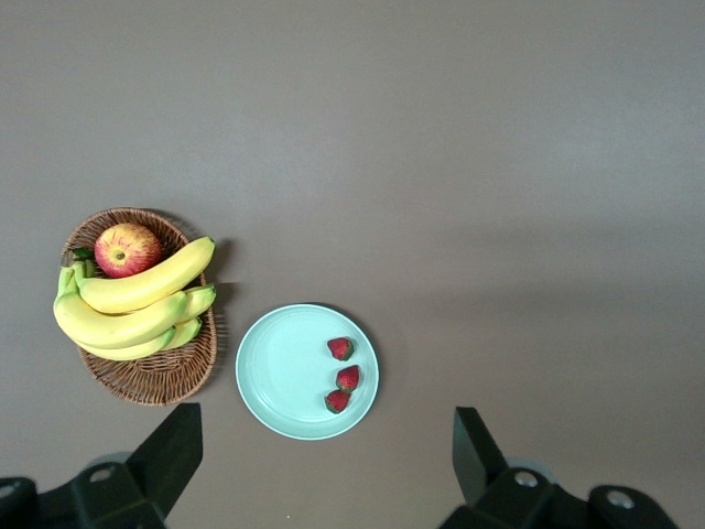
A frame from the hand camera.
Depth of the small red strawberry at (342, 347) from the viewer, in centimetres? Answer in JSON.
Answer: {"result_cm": 58.1}
